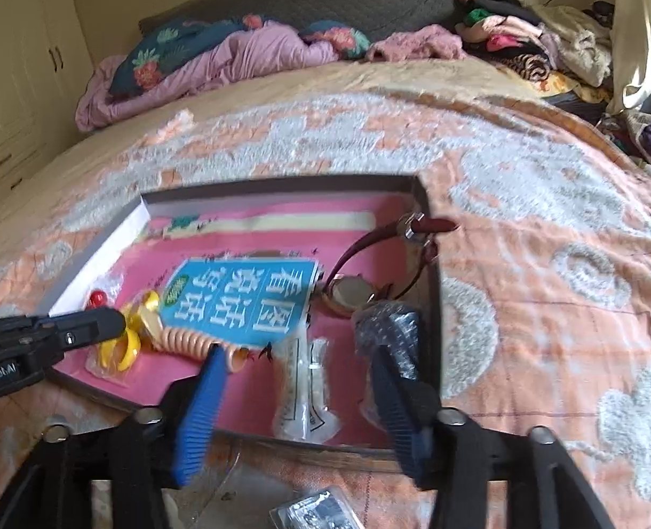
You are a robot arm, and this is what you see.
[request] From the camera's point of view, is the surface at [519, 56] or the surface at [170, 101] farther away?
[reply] Between the surface at [170, 101] and the surface at [519, 56], the one lying at greater depth is the surface at [170, 101].
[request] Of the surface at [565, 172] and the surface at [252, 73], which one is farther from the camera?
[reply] Of the surface at [252, 73] and the surface at [565, 172], the camera is farther from the surface at [252, 73].
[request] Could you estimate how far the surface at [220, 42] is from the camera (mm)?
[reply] The surface at [220, 42] is at a depth of 1201 mm.
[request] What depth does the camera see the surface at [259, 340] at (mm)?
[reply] The surface at [259, 340] sits 202 mm from the camera.
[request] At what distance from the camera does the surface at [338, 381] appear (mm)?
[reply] The distance from the camera to the surface at [338, 381] is 174 mm.
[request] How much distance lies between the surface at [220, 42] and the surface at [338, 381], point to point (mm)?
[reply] A straight line from the surface at [220, 42] to the surface at [338, 381] would be 1572 mm long.
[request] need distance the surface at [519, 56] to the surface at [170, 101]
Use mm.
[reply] From the surface at [519, 56] to the surface at [170, 101] it is 1589 mm.
